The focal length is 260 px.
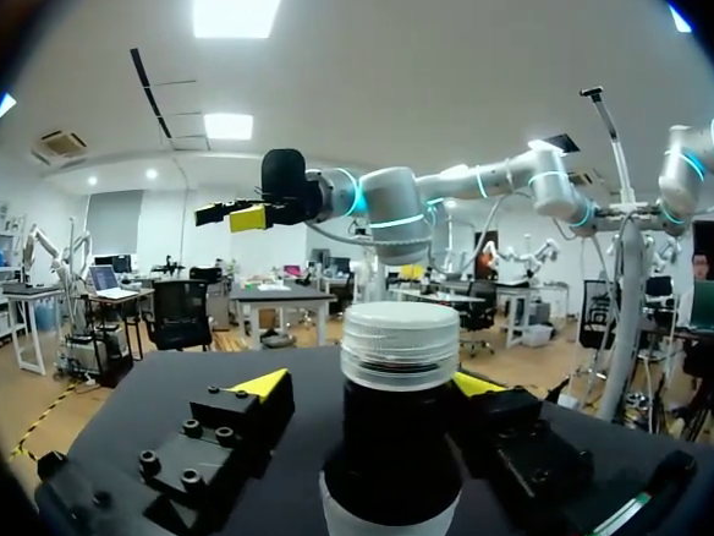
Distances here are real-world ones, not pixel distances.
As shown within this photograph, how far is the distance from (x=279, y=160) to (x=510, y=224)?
5.511 metres

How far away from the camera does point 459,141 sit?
2219 mm

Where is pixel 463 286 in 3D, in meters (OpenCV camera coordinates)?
(1.582, 0.277, 3.607)

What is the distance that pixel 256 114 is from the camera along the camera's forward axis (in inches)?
72.48

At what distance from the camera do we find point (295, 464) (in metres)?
0.221

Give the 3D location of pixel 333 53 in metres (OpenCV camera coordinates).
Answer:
(-0.154, -1.345, 1.205)

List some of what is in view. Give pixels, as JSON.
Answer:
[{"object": "bottle", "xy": [395, 461]}]

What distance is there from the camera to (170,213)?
3.048m

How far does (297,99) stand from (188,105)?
37.96 inches

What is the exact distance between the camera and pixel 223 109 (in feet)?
5.532

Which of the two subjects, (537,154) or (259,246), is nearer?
(537,154)

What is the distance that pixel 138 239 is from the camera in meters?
2.875

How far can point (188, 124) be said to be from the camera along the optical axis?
1781mm

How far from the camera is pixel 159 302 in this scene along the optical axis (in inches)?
55.77

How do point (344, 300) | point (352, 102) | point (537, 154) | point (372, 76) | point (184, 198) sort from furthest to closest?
point (344, 300)
point (184, 198)
point (352, 102)
point (372, 76)
point (537, 154)

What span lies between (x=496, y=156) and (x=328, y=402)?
2.931m

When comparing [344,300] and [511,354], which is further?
[344,300]

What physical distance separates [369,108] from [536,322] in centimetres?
402.0
